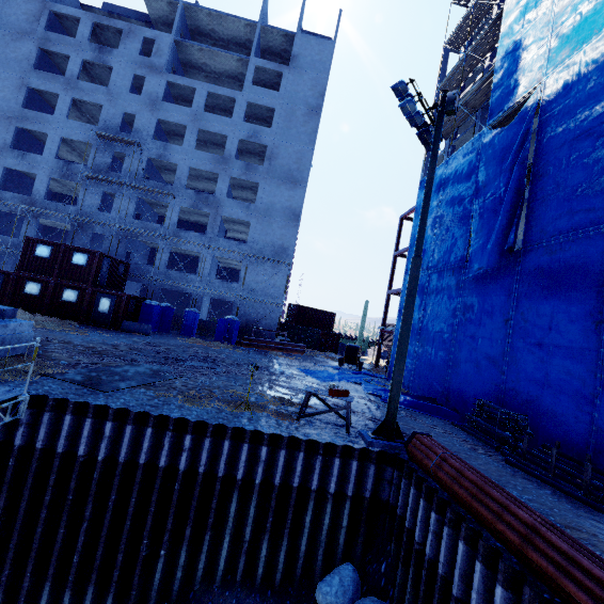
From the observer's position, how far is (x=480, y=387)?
52.1 ft

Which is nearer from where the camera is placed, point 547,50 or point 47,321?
point 547,50

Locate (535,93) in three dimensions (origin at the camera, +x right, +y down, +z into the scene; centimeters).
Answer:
(1081, -971, 1565)

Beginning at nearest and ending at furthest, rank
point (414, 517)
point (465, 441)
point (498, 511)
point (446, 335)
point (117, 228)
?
point (498, 511) < point (414, 517) < point (465, 441) < point (446, 335) < point (117, 228)

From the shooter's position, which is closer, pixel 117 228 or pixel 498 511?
pixel 498 511

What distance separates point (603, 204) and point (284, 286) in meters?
24.9

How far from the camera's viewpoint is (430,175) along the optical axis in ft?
35.8

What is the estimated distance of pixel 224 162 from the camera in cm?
3295

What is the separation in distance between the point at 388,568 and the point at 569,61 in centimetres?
1970

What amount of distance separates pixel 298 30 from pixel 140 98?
1775 cm

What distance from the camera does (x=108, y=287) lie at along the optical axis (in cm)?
2635

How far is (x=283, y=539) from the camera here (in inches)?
361

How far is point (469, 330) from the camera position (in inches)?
689

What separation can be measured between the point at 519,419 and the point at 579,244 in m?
6.54

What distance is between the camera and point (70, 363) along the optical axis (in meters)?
12.4

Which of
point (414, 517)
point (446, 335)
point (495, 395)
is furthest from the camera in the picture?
point (446, 335)

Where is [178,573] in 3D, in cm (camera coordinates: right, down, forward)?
(-311, 679, 882)

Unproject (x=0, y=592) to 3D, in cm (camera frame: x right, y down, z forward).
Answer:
(-716, 687, 827)

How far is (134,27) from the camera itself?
106 ft

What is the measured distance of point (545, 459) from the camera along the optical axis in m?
10.6

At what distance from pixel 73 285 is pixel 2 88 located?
23356 mm

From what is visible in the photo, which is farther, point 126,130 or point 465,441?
point 126,130

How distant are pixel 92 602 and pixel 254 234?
1113 inches
